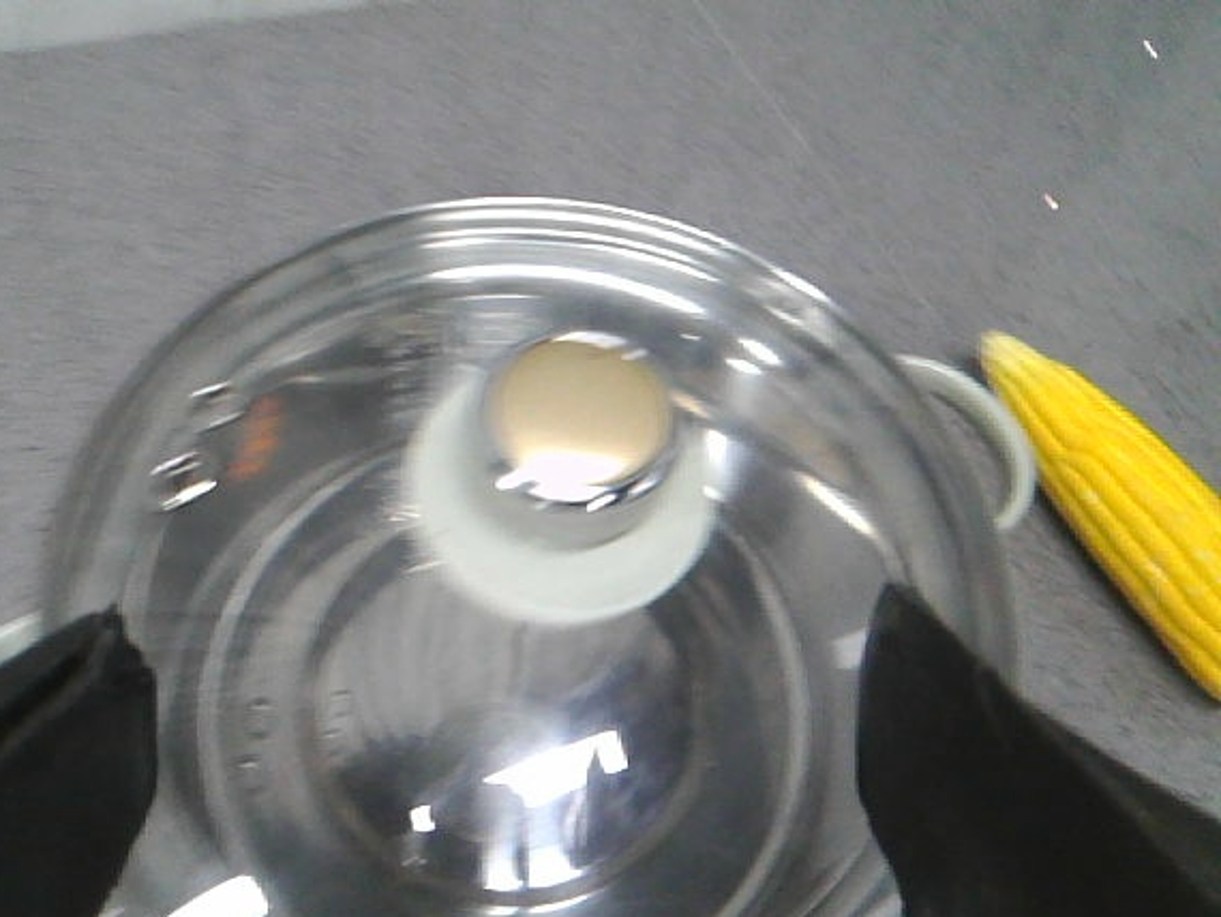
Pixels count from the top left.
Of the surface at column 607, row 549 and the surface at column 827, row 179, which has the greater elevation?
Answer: The surface at column 607, row 549
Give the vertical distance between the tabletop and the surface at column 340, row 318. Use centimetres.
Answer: 12.9 centimetres
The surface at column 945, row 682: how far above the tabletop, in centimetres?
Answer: 28.4 centimetres
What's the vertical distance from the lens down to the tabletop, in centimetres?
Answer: 36.7 centimetres
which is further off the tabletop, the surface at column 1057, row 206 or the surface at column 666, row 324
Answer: The surface at column 666, row 324
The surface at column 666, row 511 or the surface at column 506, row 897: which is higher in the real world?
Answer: The surface at column 666, row 511
